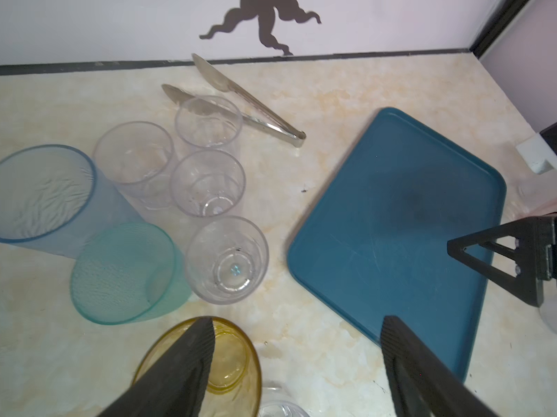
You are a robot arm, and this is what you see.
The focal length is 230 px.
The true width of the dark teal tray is 27.3 cm.
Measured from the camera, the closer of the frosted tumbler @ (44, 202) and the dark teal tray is the frosted tumbler.
